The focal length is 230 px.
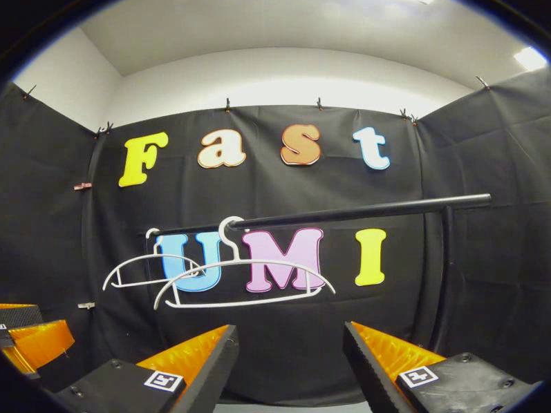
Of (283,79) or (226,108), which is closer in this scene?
(226,108)

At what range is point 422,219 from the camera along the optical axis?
0.98 meters

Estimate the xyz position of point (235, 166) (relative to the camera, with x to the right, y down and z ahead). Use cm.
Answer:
(-18.5, -21.3, 99.7)

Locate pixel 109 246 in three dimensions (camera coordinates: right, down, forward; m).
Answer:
(-0.813, 0.196, 0.835)

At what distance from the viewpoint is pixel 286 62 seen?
1437 mm

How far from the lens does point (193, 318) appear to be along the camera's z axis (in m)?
0.82

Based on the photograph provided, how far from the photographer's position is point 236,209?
94.7cm

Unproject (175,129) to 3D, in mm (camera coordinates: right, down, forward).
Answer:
(-522, -463, 1006)

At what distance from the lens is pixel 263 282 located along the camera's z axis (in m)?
0.85

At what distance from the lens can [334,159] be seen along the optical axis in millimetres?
1050

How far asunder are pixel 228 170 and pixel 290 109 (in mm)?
522

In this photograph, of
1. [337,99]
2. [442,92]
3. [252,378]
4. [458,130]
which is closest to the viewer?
[252,378]

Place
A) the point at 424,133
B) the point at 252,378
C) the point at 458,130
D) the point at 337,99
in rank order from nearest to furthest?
1. the point at 252,378
2. the point at 458,130
3. the point at 424,133
4. the point at 337,99

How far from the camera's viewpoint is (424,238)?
3.143 ft

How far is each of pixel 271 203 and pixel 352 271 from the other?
0.50 meters

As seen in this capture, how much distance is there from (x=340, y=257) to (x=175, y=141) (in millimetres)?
1013

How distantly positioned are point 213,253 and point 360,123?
43.49 inches

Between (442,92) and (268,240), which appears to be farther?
(442,92)

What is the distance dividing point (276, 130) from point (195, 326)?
1127 mm

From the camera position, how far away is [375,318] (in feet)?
2.73

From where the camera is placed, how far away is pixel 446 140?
0.95 m

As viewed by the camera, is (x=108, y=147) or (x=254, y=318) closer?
(x=254, y=318)

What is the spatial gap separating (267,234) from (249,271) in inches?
7.48
